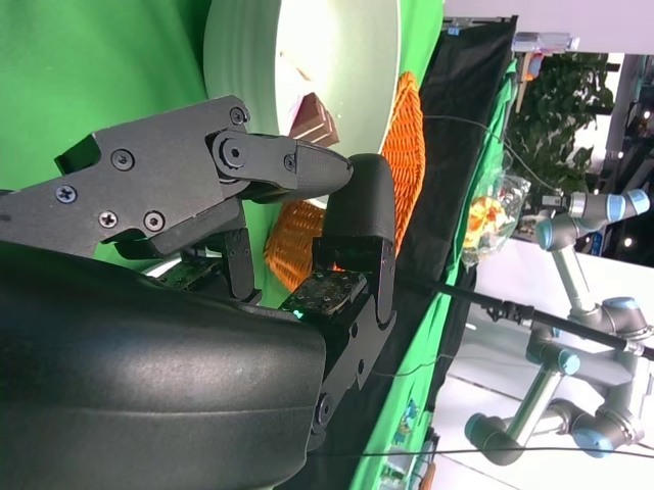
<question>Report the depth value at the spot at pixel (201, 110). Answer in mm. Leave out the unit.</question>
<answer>105</answer>
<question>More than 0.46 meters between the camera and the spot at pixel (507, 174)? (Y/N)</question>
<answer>Y</answer>
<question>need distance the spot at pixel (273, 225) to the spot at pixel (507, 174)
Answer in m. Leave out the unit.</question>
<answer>0.880</answer>
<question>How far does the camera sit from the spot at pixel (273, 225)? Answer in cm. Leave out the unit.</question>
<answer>39.9</answer>
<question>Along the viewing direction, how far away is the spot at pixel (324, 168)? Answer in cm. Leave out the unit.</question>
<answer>14.3</answer>
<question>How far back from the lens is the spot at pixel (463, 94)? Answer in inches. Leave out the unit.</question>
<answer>43.0</answer>
